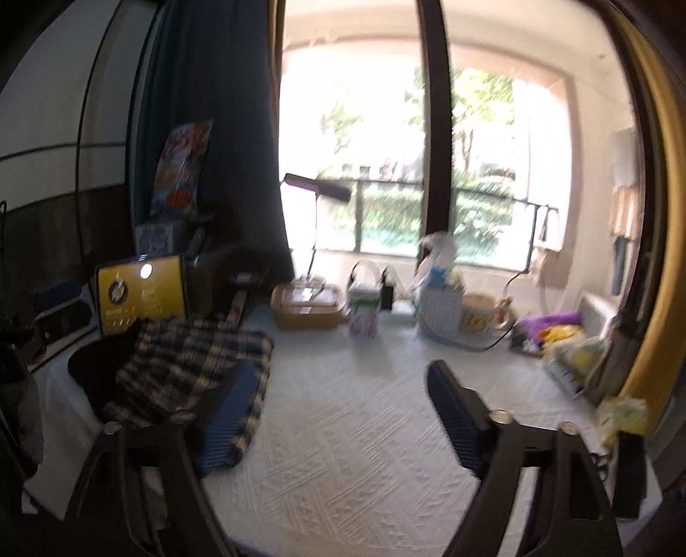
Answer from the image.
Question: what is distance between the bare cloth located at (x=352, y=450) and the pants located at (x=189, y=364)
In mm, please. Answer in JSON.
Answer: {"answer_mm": 263}

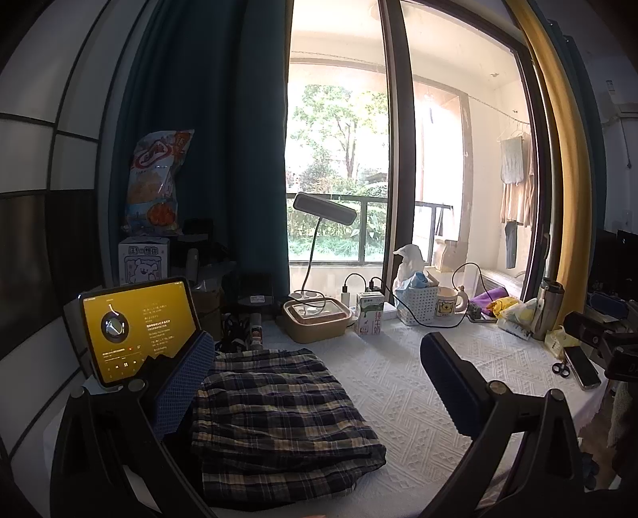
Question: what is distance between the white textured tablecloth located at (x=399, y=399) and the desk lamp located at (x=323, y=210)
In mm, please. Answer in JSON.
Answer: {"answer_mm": 427}

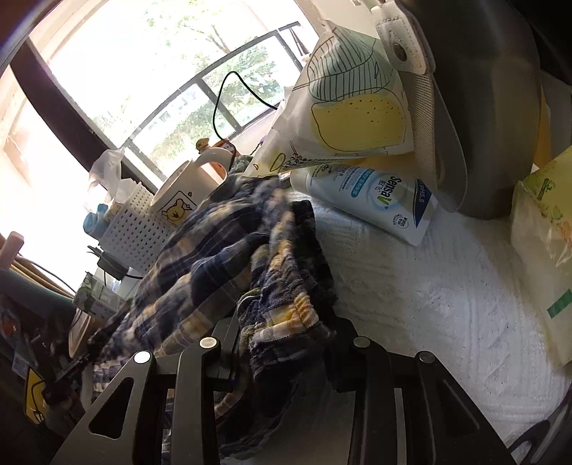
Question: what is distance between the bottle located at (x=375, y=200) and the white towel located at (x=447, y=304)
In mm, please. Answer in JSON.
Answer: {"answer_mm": 76}

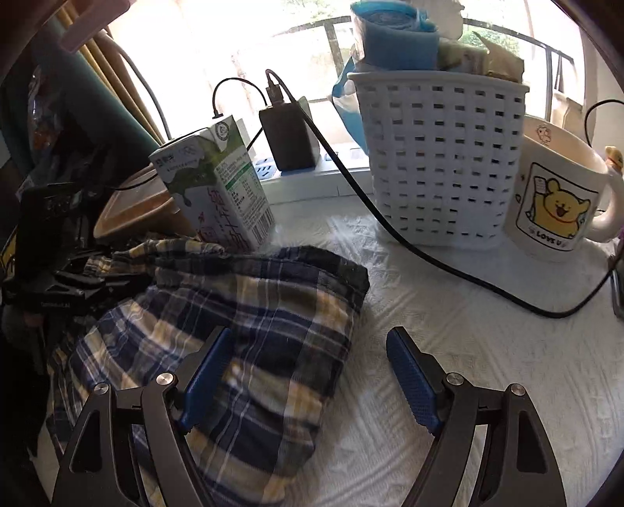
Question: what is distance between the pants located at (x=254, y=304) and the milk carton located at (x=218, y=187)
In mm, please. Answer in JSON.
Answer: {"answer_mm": 85}

